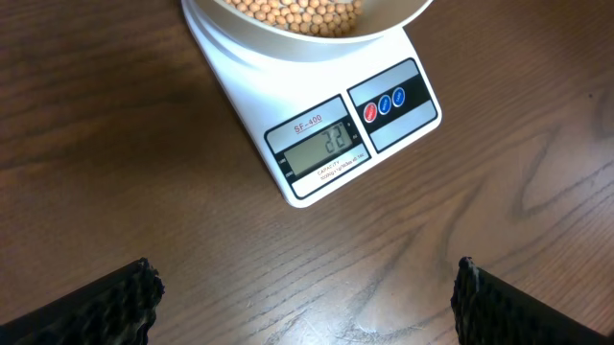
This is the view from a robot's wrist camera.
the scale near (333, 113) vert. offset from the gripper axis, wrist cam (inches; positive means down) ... -0.4
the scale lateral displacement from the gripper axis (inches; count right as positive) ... +0.7
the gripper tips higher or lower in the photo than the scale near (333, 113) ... lower
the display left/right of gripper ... right
